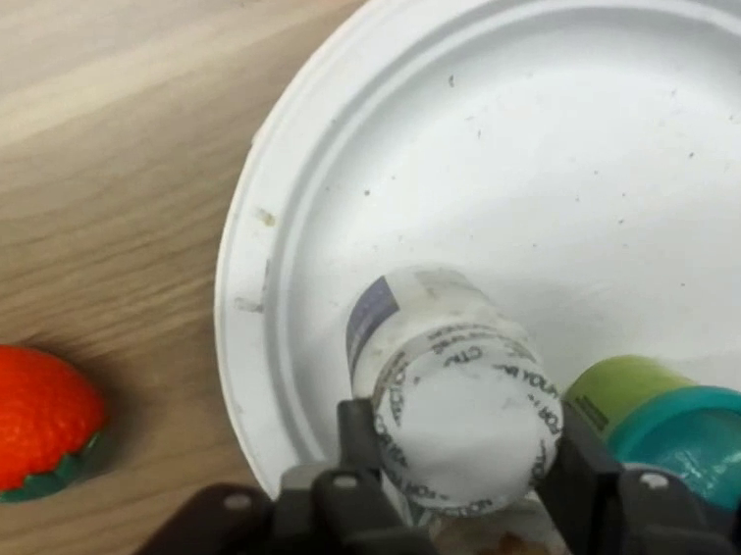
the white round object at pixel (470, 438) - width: 4 cm
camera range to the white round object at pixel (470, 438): 14 cm
